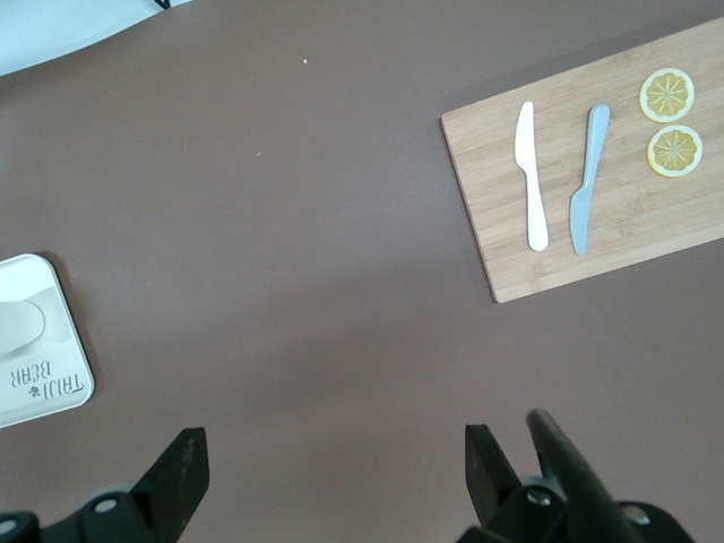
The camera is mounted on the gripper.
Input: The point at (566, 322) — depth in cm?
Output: 54.4 cm.
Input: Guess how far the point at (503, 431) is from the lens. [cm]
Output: 56.4 cm.
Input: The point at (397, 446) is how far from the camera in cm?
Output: 57.8 cm.
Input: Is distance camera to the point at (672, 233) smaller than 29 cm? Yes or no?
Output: No.
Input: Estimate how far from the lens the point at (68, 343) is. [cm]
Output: 60.2 cm.
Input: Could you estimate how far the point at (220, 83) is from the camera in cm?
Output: 55.2 cm.
